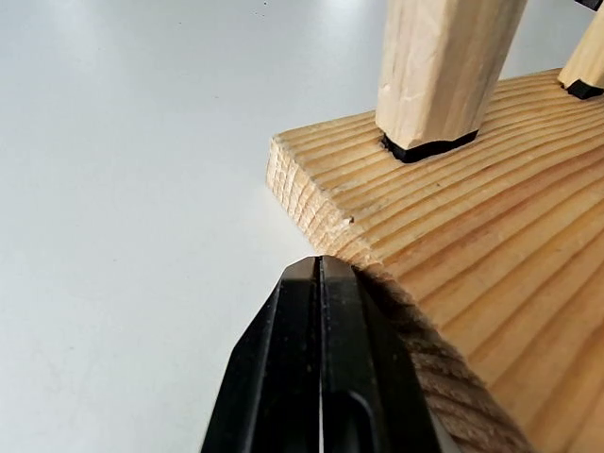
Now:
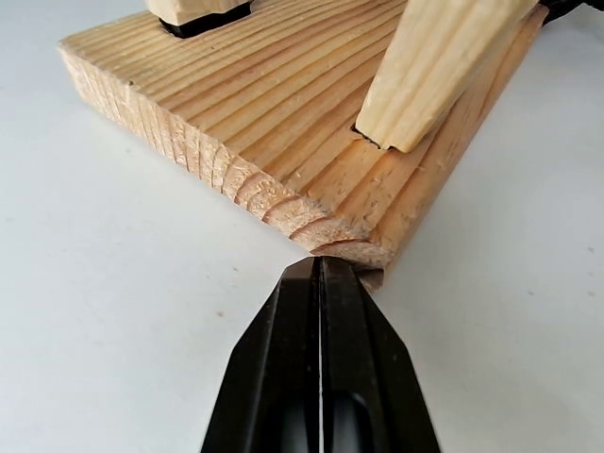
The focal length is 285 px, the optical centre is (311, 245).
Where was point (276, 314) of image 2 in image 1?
on the gripper
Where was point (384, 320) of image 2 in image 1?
on the gripper
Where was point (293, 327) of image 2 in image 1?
on the gripper
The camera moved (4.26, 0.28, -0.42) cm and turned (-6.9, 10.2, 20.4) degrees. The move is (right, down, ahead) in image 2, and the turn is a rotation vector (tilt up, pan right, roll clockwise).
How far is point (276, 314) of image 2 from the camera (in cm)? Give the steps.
Same point in image 1: it moves with the camera, so can't triangulate
Estimated depth ≈ 6.6 cm
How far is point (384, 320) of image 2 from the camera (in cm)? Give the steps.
Same point in image 1: it moves with the camera, so can't triangulate
Estimated depth ≈ 6.7 cm
